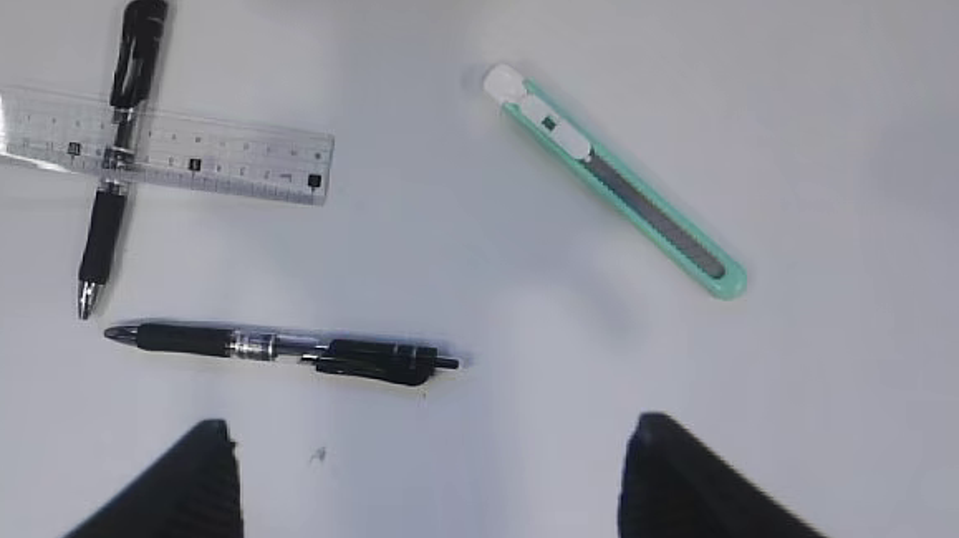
Distance between end-effector fingertips and the mint-green utility knife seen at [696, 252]? No need to be exact.
Answer: 216 mm
How far is the black pen seen at [398, 363] from the end effector fingertips? No need to be exact.
Answer: 199 mm
